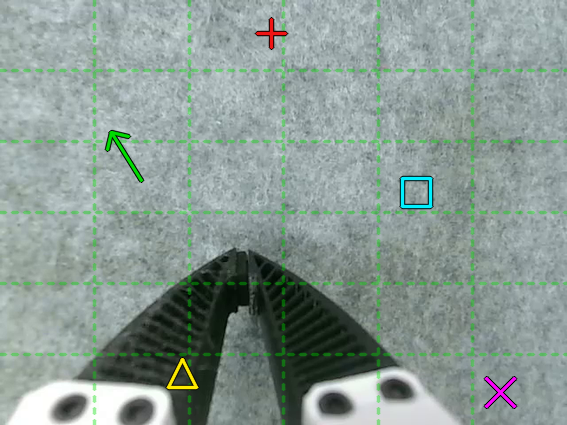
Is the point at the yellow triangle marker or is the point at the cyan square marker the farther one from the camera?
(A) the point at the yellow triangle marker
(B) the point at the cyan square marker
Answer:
(B) the point at the cyan square marker
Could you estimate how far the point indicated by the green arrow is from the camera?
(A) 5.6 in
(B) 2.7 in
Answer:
(A) 5.6 in
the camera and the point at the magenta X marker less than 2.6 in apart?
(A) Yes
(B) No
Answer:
(B) No
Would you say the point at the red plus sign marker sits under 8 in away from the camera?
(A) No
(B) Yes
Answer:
(B) Yes
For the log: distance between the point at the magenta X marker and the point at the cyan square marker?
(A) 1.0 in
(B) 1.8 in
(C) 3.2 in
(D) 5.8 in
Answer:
(C) 3.2 in
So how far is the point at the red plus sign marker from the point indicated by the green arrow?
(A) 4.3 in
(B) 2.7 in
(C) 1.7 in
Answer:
(B) 2.7 in
